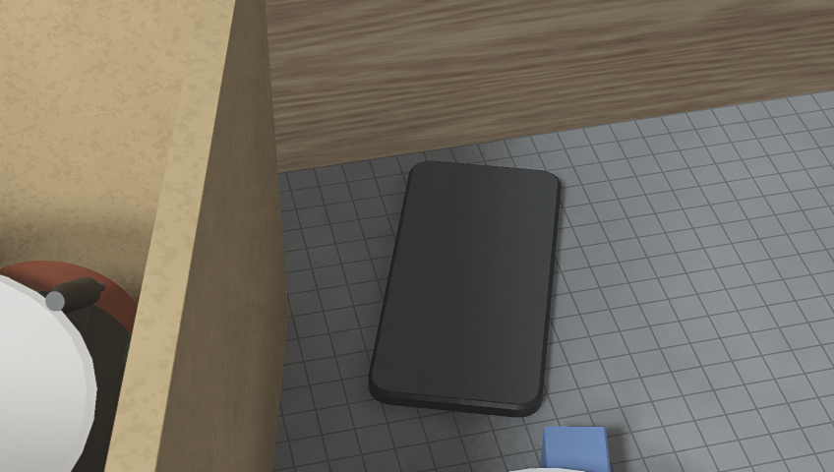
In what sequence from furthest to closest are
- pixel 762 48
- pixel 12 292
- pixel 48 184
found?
pixel 762 48
pixel 48 184
pixel 12 292

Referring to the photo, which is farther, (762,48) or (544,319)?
(762,48)

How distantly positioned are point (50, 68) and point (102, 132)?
35mm

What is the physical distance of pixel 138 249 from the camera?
25.46 inches

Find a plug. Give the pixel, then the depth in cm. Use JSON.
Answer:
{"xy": [74, 294], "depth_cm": 49.6}

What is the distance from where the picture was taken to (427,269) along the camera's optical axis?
69.8cm

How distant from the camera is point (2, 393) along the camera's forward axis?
1.592 ft

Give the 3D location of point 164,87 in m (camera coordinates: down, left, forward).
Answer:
(-0.057, 0.097, 0.587)

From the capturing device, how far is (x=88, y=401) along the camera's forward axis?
0.458 meters

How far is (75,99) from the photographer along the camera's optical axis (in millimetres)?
592

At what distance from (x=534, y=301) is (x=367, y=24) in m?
1.337

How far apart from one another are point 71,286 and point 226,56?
9.5 cm

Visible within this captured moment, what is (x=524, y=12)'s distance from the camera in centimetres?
200.2

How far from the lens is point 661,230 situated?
0.730 m

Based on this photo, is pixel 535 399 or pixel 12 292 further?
pixel 535 399

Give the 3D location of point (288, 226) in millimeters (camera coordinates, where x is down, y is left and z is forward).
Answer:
(-4, 61, 731)

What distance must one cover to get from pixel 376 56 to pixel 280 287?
1.304m

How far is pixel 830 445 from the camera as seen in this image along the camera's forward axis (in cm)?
63.5
